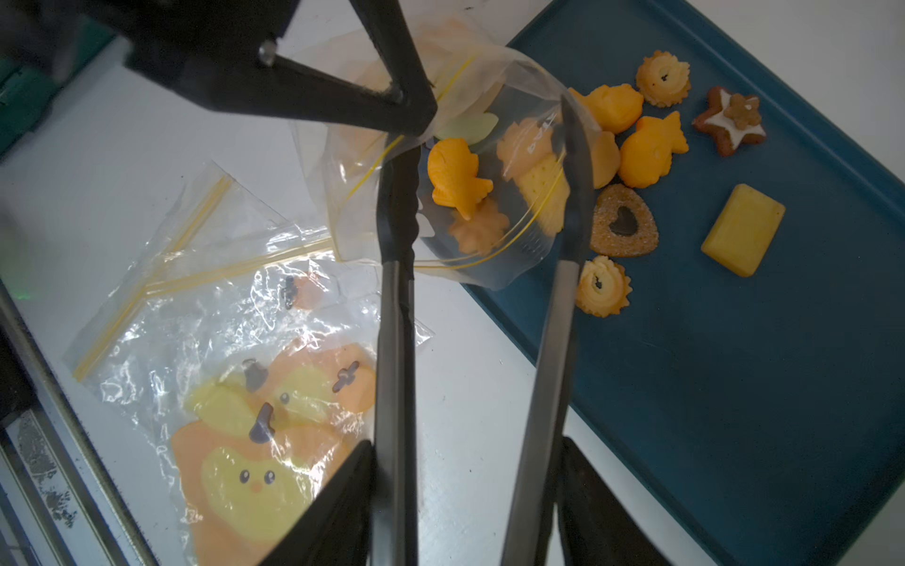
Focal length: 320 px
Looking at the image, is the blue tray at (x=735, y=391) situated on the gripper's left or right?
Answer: right
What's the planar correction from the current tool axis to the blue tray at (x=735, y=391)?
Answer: right 18.9 cm / down 7.6 cm
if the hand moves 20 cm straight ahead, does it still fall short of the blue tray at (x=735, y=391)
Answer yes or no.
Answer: no
